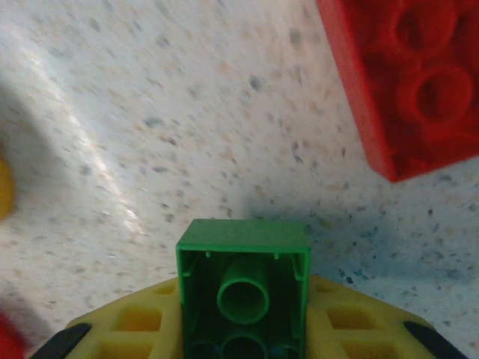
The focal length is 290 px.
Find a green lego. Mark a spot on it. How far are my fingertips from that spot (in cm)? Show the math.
Where the fingertips would meet: at (244, 291), depth ≈ 9.3 cm
Green lego: at (243, 269), depth ≈ 7.5 cm
Forward = object depth − fingertip depth = 7.5 − 9.3 = -1.8 cm
Right of the fingertips ≈ -0.1 cm
Down from the fingertips ≈ -1.2 cm
Distance = √(forward² + right² + down²) = √((-1.8)² + (-0.1)² + (-1.2)²) = 2.2 cm
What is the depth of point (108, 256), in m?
0.113
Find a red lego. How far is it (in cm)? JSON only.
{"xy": [406, 54], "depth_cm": 6.4}
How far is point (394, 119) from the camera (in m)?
0.068
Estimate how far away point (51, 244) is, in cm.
11.5
